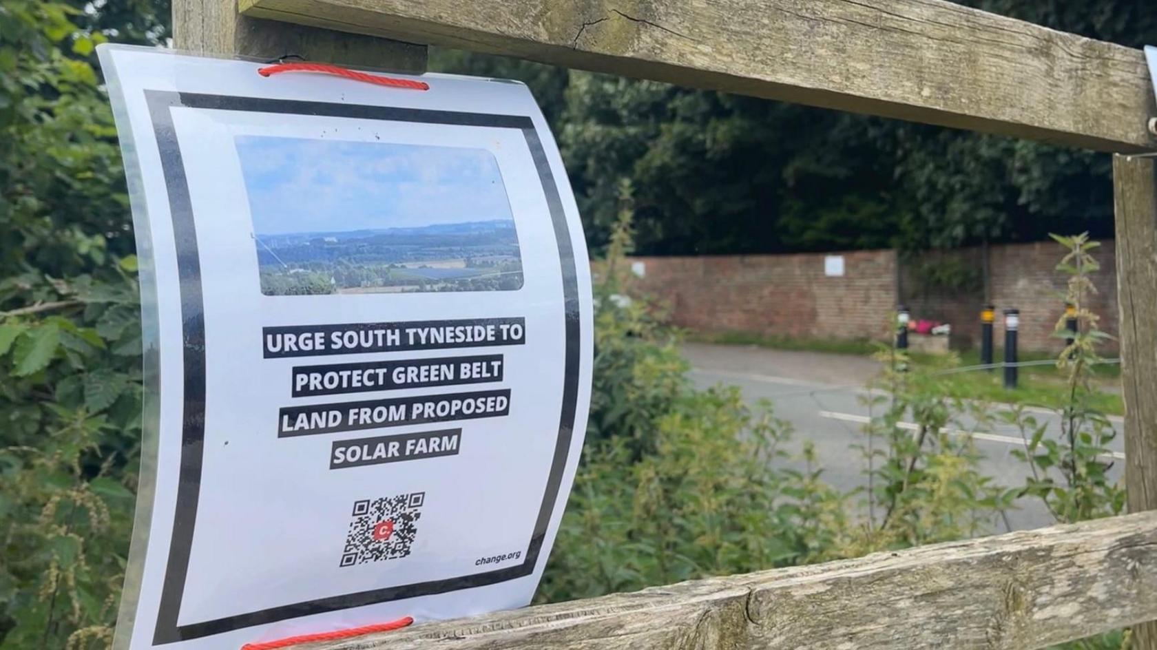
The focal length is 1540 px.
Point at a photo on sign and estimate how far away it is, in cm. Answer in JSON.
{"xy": [377, 216], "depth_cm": 75.9}
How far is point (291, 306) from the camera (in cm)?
74.5
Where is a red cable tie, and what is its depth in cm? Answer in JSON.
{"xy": [328, 635], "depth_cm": 75.8}
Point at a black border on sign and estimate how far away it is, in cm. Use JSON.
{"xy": [195, 354], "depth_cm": 73.5}
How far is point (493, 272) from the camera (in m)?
0.771
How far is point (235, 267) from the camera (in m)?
0.741
